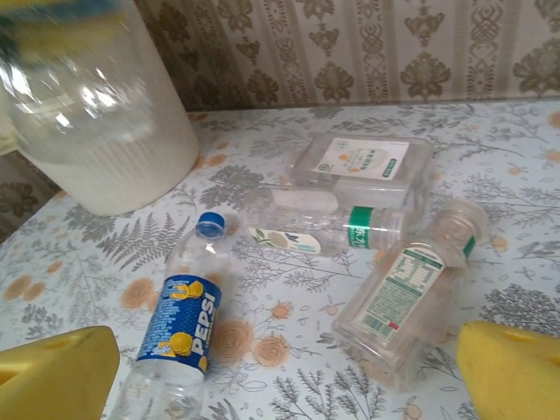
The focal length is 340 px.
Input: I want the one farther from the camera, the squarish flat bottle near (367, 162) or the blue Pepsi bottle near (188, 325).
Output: squarish flat bottle
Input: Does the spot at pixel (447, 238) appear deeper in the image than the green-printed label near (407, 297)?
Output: Yes
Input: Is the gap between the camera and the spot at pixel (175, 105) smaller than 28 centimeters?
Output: No
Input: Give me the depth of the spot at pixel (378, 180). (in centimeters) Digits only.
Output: 32.8
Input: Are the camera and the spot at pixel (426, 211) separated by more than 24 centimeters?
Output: Yes
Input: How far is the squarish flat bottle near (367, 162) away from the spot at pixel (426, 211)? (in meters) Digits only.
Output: 0.080
